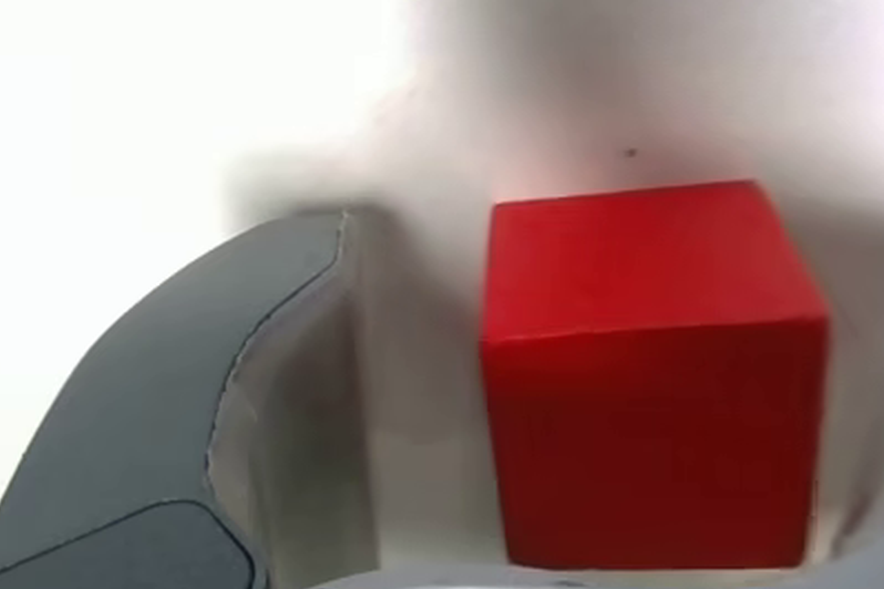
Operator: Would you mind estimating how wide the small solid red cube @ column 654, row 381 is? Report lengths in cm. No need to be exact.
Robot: The width across the small solid red cube @ column 654, row 381 works out to 4 cm.
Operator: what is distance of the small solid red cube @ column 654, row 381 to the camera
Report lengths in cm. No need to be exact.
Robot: From where the picture was taken, the small solid red cube @ column 654, row 381 is about 10 cm away.
